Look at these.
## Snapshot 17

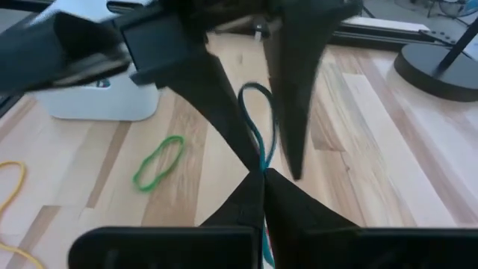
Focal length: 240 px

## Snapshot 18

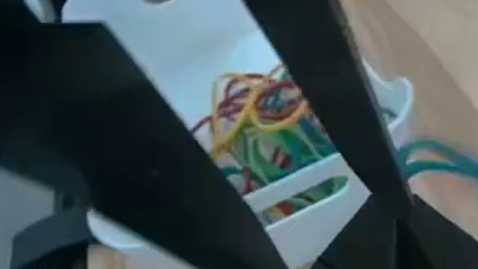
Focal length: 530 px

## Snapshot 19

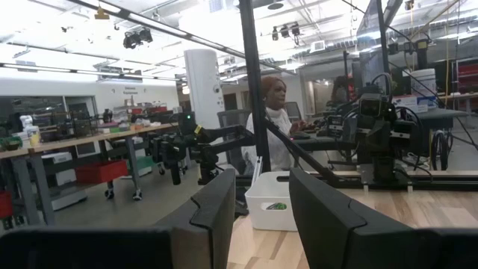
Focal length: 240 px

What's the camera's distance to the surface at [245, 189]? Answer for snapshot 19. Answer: Approximately 83 cm.
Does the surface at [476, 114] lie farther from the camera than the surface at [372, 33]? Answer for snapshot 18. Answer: No.
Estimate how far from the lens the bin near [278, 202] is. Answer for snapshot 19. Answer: Approximately 53 cm.
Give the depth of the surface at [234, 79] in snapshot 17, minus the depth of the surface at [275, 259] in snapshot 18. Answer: 27 cm.
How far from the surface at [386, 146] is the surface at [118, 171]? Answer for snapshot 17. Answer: Approximately 32 cm.
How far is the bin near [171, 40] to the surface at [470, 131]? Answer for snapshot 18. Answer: Approximately 20 cm.
